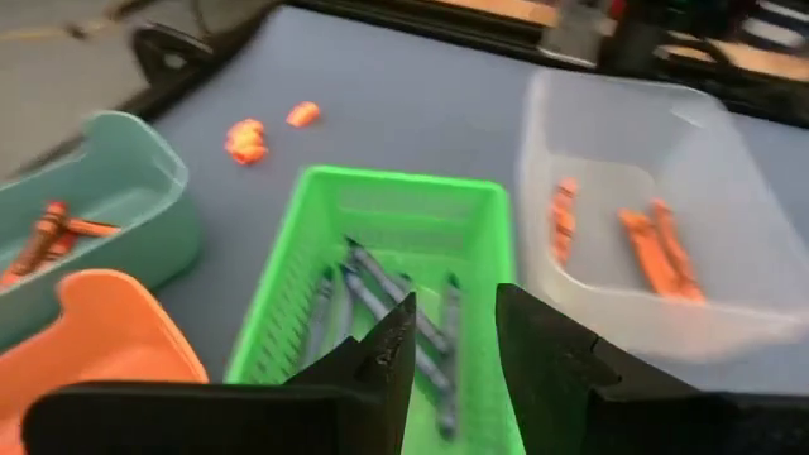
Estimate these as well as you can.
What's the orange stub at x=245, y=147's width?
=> approx. 1.2in
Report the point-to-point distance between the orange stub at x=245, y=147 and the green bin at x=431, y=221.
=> approx. 6.3in
